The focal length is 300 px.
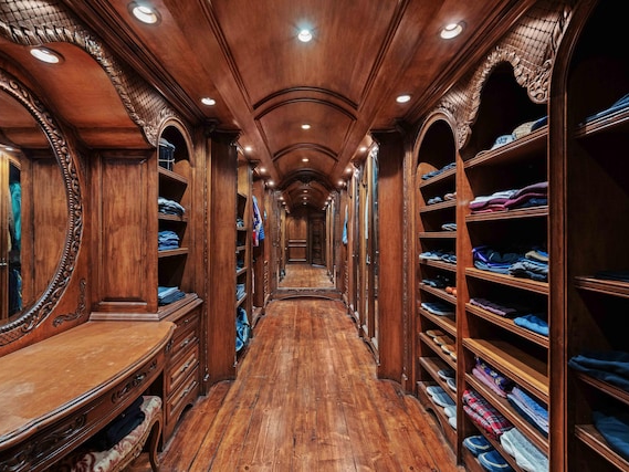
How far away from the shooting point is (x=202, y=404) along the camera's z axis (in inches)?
98.1

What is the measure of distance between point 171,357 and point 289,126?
9.59 ft

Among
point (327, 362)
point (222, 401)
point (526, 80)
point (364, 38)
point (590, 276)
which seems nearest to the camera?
point (590, 276)

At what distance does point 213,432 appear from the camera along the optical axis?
6.95 ft

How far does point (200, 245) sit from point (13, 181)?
1.31m

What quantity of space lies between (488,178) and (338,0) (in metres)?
1.36

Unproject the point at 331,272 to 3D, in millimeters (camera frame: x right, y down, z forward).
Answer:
(455, 1034, 8377)

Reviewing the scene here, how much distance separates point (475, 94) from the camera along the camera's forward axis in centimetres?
172

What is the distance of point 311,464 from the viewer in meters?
1.83

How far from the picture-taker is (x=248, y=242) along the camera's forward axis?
3.88 meters

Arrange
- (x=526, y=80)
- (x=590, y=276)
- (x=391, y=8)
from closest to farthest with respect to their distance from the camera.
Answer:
1. (x=590, y=276)
2. (x=526, y=80)
3. (x=391, y=8)

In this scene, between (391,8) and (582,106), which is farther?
(391,8)

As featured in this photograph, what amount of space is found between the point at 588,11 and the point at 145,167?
7.56 feet

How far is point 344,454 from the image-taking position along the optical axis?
6.31ft

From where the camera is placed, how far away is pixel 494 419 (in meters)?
1.64

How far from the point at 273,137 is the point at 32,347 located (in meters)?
3.29

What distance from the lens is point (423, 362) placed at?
8.31 ft

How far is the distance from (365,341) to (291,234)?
877 centimetres

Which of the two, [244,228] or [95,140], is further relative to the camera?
[244,228]

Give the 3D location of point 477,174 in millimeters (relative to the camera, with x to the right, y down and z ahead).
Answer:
(996, -381, 1847)

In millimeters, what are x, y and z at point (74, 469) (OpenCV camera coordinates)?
(-958, 931, 1150)

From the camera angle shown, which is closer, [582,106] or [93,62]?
[582,106]

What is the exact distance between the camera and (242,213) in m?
4.04
